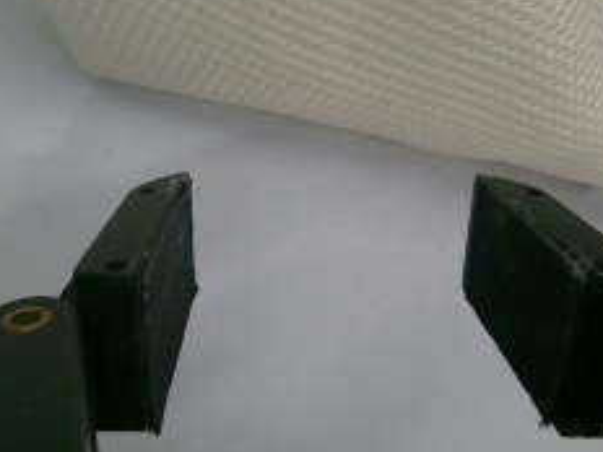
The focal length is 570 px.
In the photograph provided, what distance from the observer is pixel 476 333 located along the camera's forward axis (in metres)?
0.192

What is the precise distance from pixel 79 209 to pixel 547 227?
0.122m

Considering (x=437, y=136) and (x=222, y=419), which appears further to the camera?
(x=437, y=136)

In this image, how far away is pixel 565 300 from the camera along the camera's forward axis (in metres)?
0.077

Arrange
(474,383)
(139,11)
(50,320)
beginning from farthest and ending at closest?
(474,383), (139,11), (50,320)

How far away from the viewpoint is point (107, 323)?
7.3 centimetres

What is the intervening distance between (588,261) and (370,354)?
0.106 metres

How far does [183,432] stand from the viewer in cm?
14.5

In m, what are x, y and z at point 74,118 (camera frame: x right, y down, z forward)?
(-0.068, -0.032, 0.165)

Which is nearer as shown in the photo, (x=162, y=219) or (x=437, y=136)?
(x=162, y=219)

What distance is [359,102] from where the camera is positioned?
17.5 centimetres

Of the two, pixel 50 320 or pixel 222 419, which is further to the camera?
pixel 222 419

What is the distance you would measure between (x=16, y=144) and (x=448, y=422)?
0.152 m

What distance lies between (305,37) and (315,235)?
0.061 metres

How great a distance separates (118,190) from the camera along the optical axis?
0.162 meters

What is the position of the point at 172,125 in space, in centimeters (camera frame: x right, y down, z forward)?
(-4.1, -3.2, 17.6)

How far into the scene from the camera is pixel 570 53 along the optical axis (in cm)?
16.6

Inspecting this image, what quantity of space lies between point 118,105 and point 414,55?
0.090 meters

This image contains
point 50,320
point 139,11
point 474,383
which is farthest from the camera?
point 474,383

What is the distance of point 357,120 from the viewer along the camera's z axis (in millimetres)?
183

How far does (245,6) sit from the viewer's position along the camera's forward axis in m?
0.146

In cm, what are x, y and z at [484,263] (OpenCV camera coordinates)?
(3.2, 0.6, 9.9)

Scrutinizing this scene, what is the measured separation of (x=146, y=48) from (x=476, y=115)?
10.3cm
